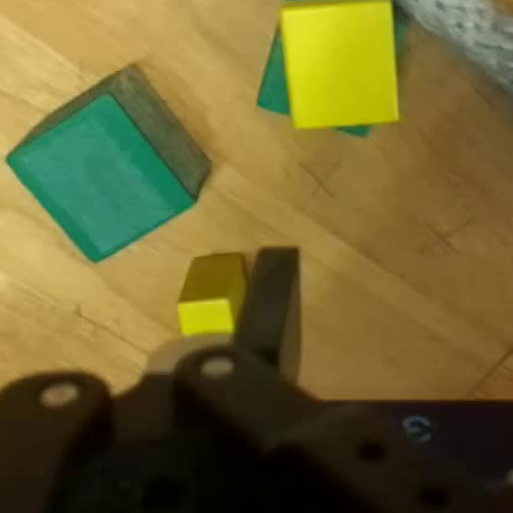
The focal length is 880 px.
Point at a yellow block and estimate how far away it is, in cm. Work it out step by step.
Location: (335, 29)
Endpoints: (285, 65), (395, 57)
Apparent span = sqrt((395 - 285)^2 + (65 - 57)^2) = 110 px
True span: about 2.6 cm
Distance = focal length * true span / apparent span = 880 * 2.6 / 110 = 20.8 cm
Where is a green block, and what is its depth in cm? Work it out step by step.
Location: (111, 163)
Endpoints: (63, 105), (159, 226)
Apparent span = sqrt((159 - 63)^2 + (226 - 105)^2) = 154 px
True span: about 3.8 cm
Distance = focal length * true span / apparent span = 880 * 3.8 / 154 = 21.7 cm
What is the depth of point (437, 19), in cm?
23.5
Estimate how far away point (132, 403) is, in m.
0.12
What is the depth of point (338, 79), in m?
0.21
